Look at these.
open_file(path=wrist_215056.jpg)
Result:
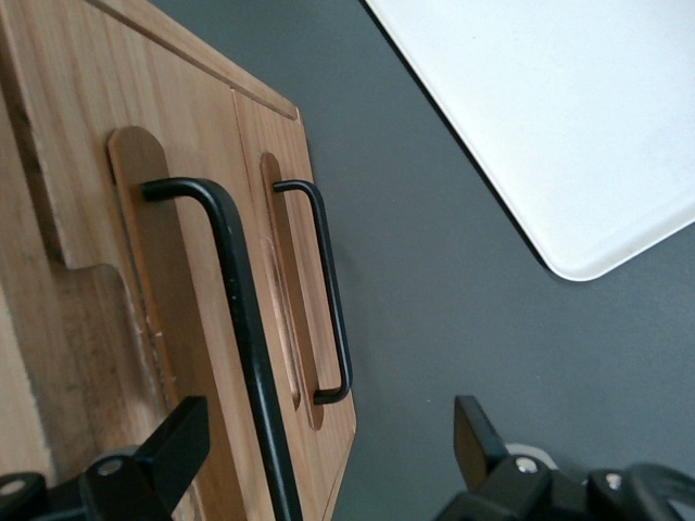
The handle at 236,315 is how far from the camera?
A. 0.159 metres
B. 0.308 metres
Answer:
A
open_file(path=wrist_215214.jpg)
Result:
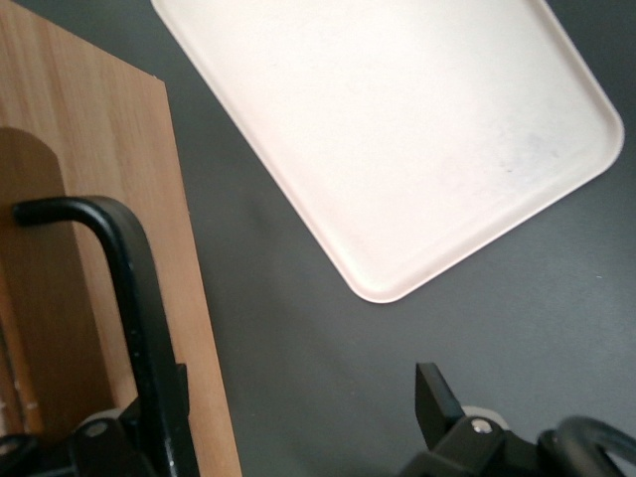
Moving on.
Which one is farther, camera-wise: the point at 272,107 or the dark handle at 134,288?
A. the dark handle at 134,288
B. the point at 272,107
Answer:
B
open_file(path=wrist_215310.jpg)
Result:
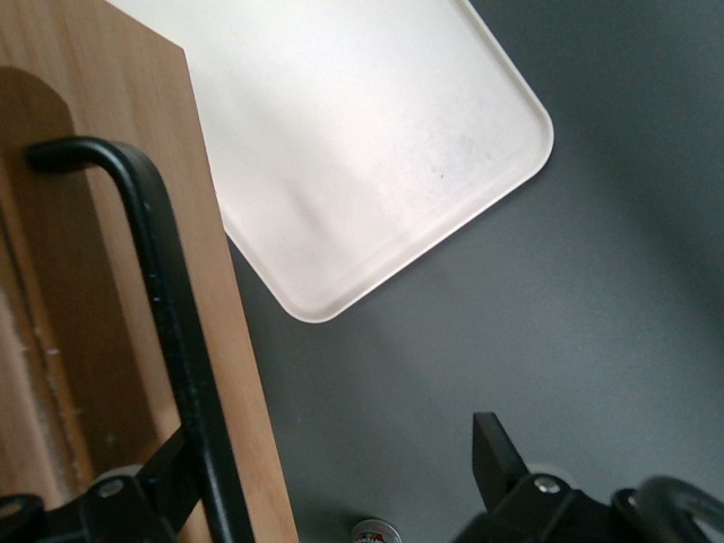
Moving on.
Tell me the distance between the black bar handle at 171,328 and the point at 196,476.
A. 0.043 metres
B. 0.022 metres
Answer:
A
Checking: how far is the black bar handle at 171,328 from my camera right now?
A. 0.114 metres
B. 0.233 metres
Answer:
A
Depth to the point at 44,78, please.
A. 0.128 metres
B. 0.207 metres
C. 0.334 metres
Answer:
A
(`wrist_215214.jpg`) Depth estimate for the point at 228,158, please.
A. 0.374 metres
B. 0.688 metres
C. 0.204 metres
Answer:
A
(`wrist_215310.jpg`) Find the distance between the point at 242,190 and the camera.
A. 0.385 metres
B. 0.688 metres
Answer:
A
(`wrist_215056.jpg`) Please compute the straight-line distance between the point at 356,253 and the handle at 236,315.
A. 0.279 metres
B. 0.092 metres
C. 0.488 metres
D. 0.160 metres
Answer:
A
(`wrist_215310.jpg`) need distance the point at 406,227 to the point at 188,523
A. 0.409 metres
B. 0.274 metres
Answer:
B
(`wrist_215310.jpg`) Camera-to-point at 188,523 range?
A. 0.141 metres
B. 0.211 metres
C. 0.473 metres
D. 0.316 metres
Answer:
A
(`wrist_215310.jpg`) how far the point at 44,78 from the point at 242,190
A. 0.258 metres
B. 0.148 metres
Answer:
A
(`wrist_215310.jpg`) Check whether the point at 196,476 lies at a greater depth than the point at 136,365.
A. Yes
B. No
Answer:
B
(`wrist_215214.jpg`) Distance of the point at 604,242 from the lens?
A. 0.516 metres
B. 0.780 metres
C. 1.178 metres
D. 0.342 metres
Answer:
D
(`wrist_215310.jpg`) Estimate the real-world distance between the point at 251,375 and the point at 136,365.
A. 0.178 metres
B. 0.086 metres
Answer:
B
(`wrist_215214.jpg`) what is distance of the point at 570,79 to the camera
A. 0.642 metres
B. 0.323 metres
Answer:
B
